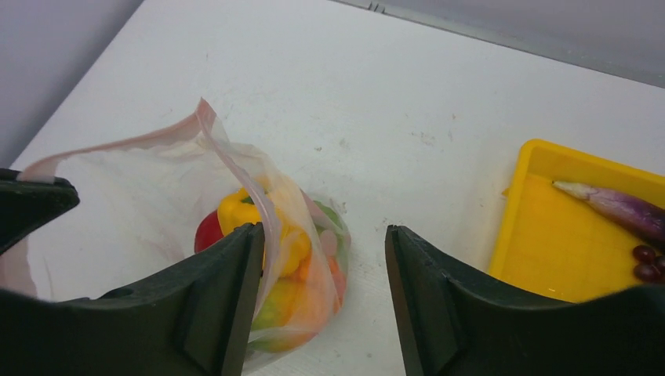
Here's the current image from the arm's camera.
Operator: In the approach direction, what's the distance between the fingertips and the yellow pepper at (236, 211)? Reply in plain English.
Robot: Estimated 82 mm.
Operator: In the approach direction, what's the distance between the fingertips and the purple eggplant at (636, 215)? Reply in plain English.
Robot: Estimated 148 mm.
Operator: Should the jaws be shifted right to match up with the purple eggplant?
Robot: Yes
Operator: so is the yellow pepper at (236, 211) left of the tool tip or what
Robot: Yes
